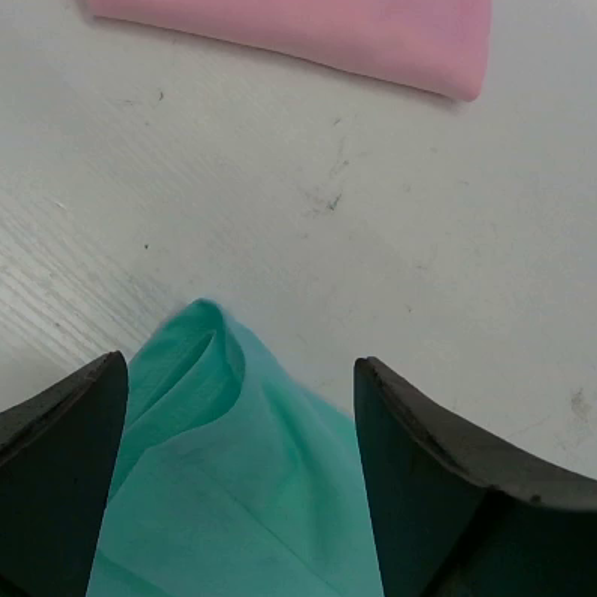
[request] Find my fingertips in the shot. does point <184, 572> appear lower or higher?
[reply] lower
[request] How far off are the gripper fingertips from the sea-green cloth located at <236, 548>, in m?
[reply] 0.130 metres
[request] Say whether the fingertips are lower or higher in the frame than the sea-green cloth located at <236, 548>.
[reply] higher
